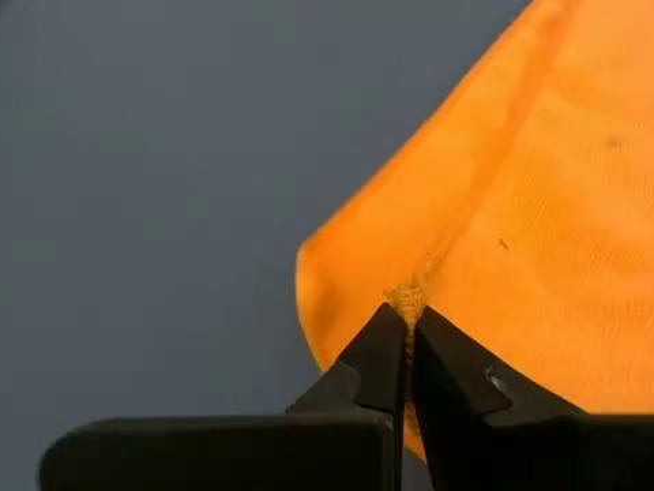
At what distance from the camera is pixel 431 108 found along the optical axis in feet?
0.701

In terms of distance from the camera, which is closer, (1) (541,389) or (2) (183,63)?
(1) (541,389)

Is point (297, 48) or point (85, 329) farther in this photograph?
point (297, 48)

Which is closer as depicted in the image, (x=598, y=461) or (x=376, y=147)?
(x=598, y=461)

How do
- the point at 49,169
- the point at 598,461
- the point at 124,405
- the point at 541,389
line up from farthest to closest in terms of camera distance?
the point at 49,169
the point at 124,405
the point at 541,389
the point at 598,461

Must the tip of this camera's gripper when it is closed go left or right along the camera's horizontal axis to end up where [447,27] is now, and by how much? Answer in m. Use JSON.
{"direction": "right", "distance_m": 0.048}

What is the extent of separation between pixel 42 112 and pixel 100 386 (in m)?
0.156

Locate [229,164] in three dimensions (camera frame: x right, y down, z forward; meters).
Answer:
(-0.044, -0.037, 0.209)

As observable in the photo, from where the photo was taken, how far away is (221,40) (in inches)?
10.03

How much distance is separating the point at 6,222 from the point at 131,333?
0.085 m

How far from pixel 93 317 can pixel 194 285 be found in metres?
0.039

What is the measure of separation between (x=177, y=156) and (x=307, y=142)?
0.201 ft

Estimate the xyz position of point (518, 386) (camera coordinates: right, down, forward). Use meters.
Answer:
(0.029, 0.021, 0.063)

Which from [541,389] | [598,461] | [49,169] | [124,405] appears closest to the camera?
[598,461]

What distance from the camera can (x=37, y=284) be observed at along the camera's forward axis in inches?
7.28

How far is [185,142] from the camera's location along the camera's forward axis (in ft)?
0.717

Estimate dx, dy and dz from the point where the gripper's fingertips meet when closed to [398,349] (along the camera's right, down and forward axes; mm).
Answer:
(-7, -1, -29)

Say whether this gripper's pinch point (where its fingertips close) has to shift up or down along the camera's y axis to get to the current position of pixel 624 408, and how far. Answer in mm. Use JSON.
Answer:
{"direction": "down", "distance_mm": 34}

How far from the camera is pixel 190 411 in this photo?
6.05 inches

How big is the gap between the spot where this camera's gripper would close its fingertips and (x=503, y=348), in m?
0.061

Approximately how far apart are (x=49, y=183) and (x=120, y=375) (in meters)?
0.105

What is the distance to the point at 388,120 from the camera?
0.212m

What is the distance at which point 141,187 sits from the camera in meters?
0.207

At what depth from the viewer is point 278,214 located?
0.191 metres

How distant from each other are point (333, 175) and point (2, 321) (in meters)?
0.142

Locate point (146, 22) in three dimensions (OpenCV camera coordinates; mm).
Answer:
(-106, -132, 270)

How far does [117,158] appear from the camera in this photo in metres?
0.217
